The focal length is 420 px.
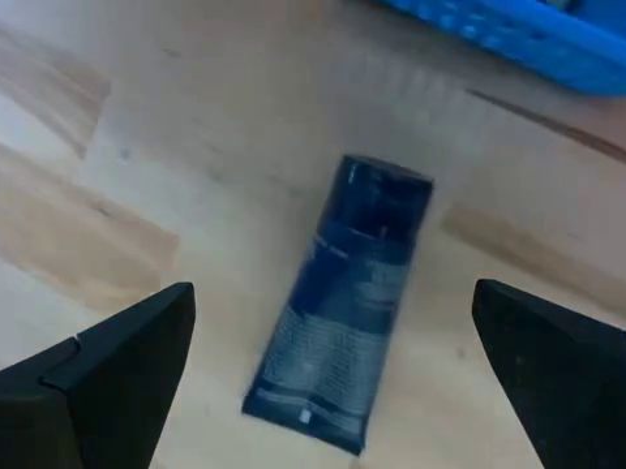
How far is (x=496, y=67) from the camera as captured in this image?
0.452ft

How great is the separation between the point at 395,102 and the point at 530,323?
3.40 inches

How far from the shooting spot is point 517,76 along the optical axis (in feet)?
0.450

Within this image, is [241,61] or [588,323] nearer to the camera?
[588,323]

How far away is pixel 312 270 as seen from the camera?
0.132 metres

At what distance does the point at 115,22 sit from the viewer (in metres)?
0.155

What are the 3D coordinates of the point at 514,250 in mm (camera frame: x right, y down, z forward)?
(67, 5, 142)

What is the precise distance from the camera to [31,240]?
0.168 meters

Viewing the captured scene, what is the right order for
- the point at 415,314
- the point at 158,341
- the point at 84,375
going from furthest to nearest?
the point at 415,314
the point at 158,341
the point at 84,375

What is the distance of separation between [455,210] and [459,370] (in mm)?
56

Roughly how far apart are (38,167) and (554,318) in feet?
0.597

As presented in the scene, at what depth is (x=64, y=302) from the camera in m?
0.169

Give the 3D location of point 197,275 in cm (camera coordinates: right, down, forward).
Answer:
(-4.4, 1.6, 15.9)

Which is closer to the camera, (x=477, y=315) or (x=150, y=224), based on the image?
(x=477, y=315)

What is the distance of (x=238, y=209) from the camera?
0.155 meters

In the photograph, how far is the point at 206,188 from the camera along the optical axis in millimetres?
156

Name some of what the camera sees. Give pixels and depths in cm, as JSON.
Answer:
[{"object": "dark blue wedge-shaped tube", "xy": [343, 305], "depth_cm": 13.1}]

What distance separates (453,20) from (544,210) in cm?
6.8
